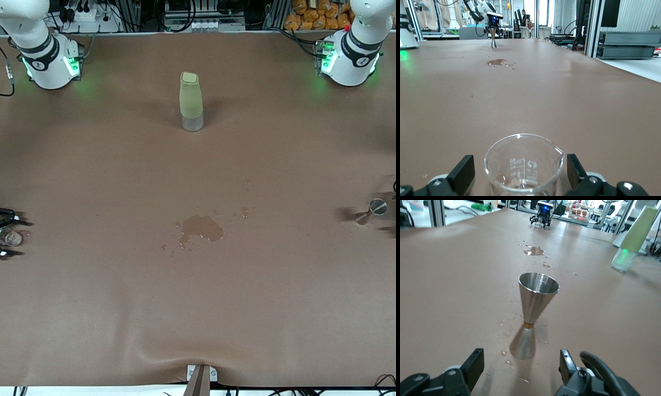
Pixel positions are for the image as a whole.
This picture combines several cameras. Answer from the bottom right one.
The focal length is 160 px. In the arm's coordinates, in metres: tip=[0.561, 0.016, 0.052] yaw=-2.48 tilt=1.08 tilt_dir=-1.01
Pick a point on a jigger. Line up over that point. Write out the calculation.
Jigger: pixel (533, 311)
Where the gripper would land: (516, 386)
Offset right in the image ≈ 0.008 m
Offset up in the image ≈ 0.043 m
Image right, in the arm's axes = (cos(yaw), sin(yaw)) = (cos(-2.48), sin(-2.48)) = (-0.789, -0.614)
Image up, in the arm's axes = (-sin(yaw), cos(yaw)) = (0.614, -0.789)
Move = offset right × image right + offset up × image up = 0.008 × (-0.789, -0.614) + 0.043 × (0.614, -0.789) = (0.020, -0.039) m
Target = tip + move = (0.561, 0.016) + (0.020, -0.039) = (0.581, -0.023) m
Length of the move = √(0.020² + (-0.039)²) = 0.044 m
Lined up to begin with (within 0.02 m)? 0.044 ≥ 0.02, so no
